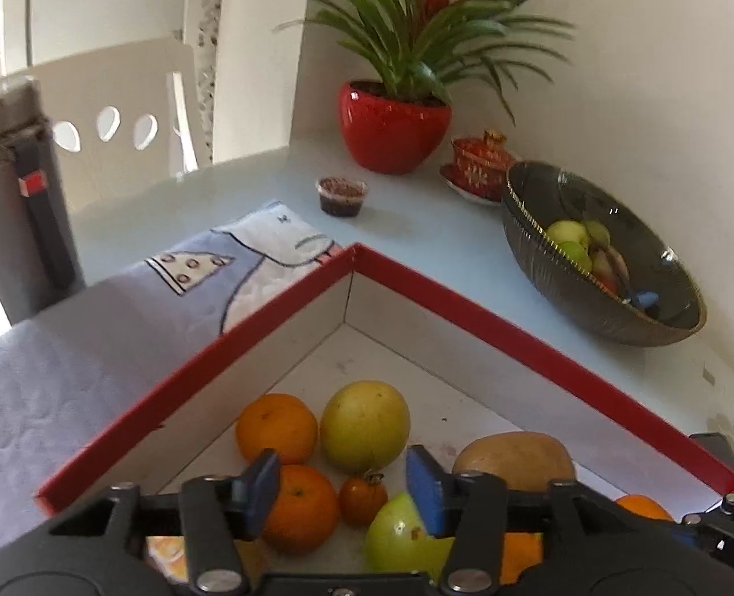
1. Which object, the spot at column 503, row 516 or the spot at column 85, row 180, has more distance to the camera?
the spot at column 85, row 180
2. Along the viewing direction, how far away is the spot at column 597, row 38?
16.9 inches
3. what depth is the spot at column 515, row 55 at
20.3 inches
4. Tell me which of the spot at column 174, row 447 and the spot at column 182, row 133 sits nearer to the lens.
the spot at column 174, row 447
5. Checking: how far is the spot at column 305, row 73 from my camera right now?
22.2 inches
